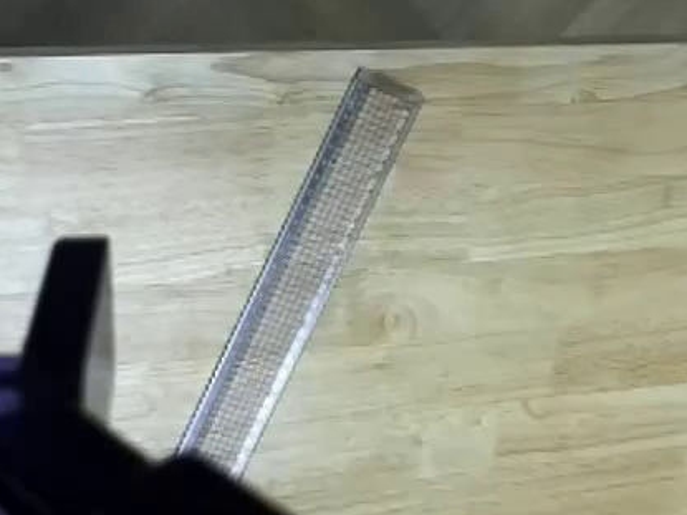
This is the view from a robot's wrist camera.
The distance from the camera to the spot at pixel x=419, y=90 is 73 cm.
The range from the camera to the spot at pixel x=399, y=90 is 73 cm.
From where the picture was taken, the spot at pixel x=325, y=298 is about 76 cm away.
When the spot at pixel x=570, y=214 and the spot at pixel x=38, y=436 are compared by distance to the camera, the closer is the spot at pixel x=38, y=436.
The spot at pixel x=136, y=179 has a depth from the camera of 69 cm.
